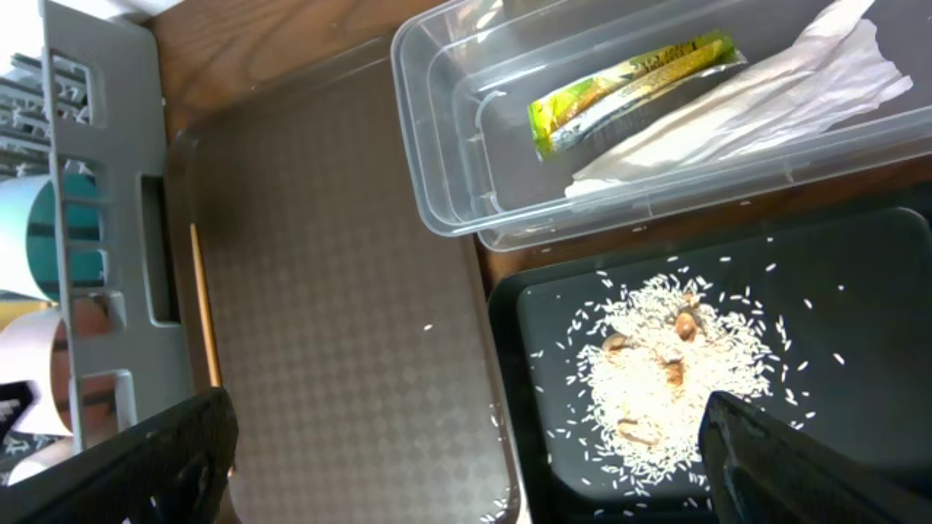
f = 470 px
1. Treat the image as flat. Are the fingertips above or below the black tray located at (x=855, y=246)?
below
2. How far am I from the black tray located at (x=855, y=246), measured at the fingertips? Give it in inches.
11.8
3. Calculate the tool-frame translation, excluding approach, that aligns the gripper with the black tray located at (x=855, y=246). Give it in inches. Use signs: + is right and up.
[9.2, -1.5]
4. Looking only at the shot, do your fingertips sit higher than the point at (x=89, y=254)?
no
